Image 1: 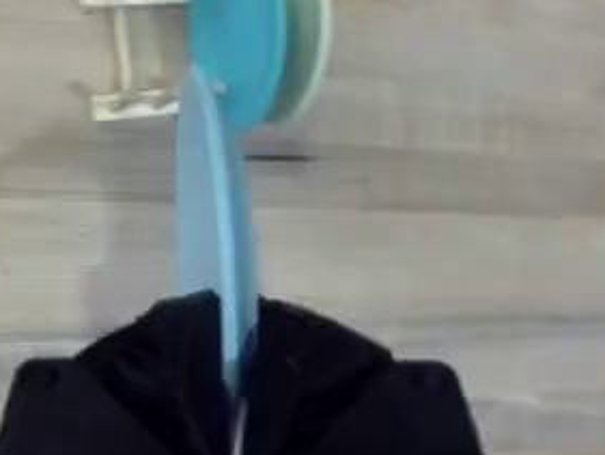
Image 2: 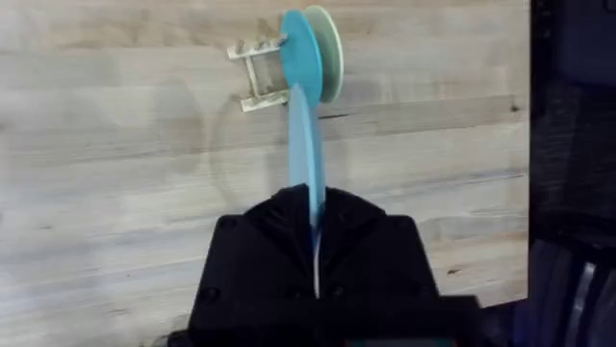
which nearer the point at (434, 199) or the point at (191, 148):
the point at (191, 148)
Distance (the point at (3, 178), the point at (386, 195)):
494 millimetres
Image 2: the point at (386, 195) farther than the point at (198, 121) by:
75 millimetres
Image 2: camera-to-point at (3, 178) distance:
416 millimetres
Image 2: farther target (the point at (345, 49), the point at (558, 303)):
the point at (558, 303)
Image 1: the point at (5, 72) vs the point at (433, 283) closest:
the point at (5, 72)
